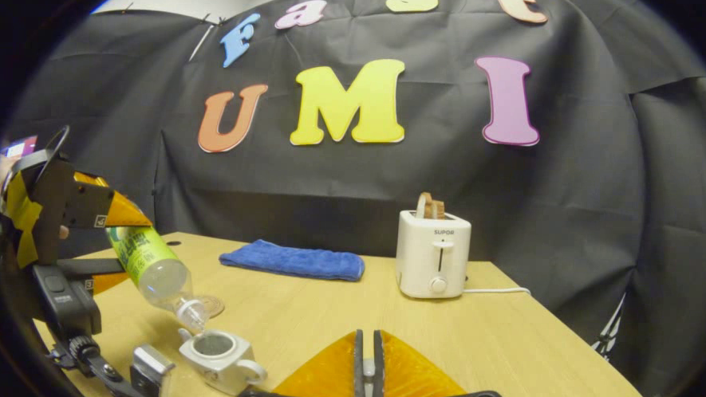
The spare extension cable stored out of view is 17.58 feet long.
[request] Determine whether the white toaster @ (435, 254) is located at a distance greater than 1000 millimetres from the camera. Reply YES or NO.
[reply] NO
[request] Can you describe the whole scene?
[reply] A light wooden table stands in front of a black fabric backdrop decorated with large colourful letters. On it are a white toaster with bread sticking out, a blue cloth and a white cup-like container with a handle. On the left, a gripper with orange fingers holds a bottle with a green label tilted towards the container, and another pair of orange gripper fingers shows at the bottom.
[request] the point at (310, 163) or the spot @ (222, 361) nearer to camera
Tell me briefly.
[reply] The spot @ (222, 361), it seems.
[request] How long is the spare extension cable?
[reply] The spare extension cable is 17.58 feet long.
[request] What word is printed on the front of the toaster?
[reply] SUPOR
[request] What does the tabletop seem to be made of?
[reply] Light-coloured wood
